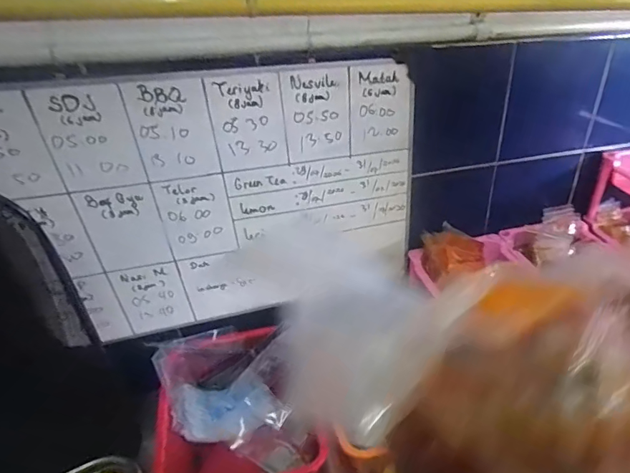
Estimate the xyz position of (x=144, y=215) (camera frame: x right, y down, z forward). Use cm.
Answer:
(-23.5, -2.5, 70.8)

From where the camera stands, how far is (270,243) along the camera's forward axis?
773mm

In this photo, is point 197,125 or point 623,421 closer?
point 623,421

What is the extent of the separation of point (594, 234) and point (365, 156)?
534 mm

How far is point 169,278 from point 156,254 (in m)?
0.049

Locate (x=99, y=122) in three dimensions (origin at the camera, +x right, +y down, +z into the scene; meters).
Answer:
(-0.258, -0.136, 0.638)

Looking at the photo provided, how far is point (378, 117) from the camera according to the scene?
704 mm

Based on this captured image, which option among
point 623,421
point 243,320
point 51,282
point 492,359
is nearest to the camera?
point 623,421

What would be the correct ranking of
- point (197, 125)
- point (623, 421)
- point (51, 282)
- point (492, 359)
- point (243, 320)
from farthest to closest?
point (243, 320) → point (51, 282) → point (197, 125) → point (492, 359) → point (623, 421)

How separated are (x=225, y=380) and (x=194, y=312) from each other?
140 millimetres

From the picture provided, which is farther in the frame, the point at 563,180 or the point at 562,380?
the point at 563,180

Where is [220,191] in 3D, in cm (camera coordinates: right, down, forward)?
(-13.1, -6.1, 70.8)

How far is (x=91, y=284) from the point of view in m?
0.756

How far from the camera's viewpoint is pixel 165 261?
749 millimetres

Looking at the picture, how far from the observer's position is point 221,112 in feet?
2.139

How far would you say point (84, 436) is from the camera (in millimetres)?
920

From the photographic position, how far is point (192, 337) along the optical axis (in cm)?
80.7

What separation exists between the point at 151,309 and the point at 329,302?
29.7cm

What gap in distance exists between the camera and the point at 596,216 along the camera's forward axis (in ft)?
2.941

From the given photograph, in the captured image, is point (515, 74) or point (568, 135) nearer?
point (515, 74)

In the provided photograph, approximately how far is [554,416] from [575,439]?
0.052 feet

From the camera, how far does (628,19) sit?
73.8 centimetres

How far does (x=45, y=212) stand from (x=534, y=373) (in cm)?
66.7
